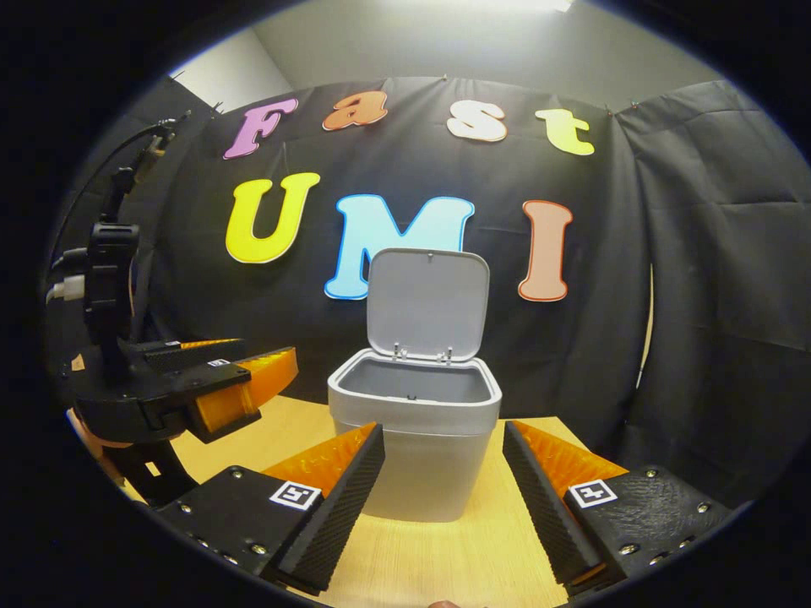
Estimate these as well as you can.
the lid at (427, 294) - width: 18.9cm
